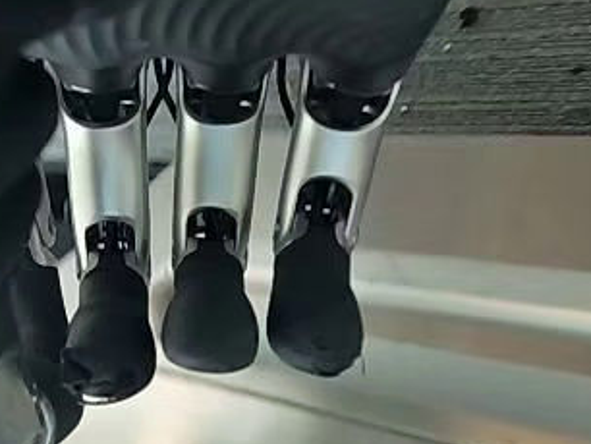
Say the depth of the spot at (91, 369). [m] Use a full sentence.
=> The spot at (91, 369) appears at a camera distance of 0.103 metres.
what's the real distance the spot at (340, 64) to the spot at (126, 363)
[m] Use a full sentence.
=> Going straight from the spot at (340, 64) to the spot at (126, 363) covers 0.065 metres.
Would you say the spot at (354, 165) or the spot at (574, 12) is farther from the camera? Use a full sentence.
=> Looking at the spot at (354, 165) and the spot at (574, 12), the one further back is the spot at (574, 12).
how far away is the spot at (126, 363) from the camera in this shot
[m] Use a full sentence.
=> The distance from the camera to the spot at (126, 363) is 0.107 metres.
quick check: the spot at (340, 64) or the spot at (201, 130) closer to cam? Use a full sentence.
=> Of the spot at (340, 64) and the spot at (201, 130), the camera is closer to the spot at (340, 64).
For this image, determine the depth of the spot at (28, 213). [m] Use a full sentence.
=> From the lens, the spot at (28, 213) is about 0.057 metres away.
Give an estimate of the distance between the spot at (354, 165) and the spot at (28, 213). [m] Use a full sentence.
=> Taking depth into account, the spot at (354, 165) and the spot at (28, 213) are 0.078 metres apart.
